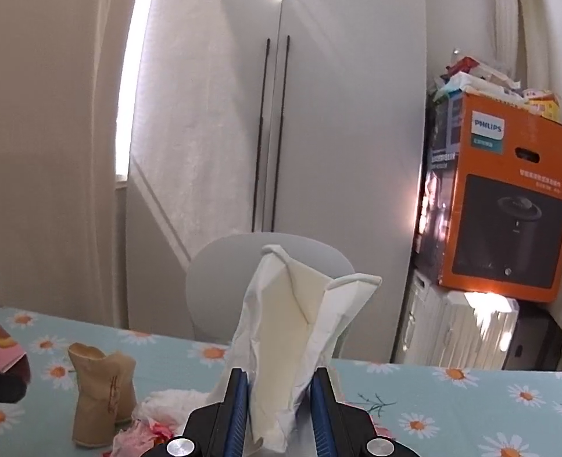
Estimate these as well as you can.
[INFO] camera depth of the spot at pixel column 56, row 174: 0.612 metres
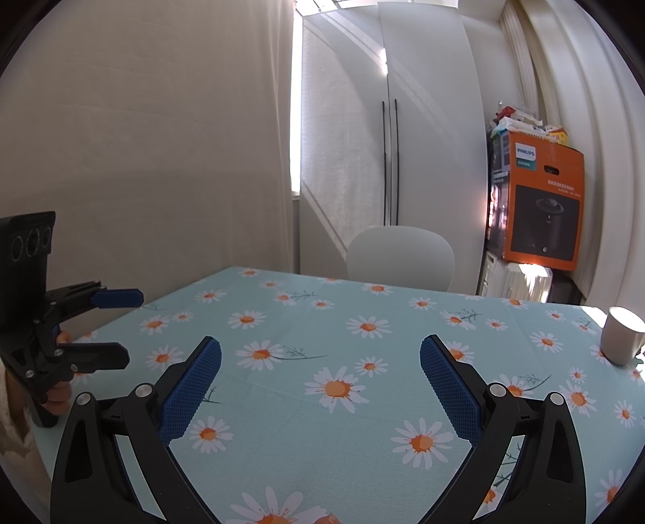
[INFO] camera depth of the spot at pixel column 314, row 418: 0.195 metres
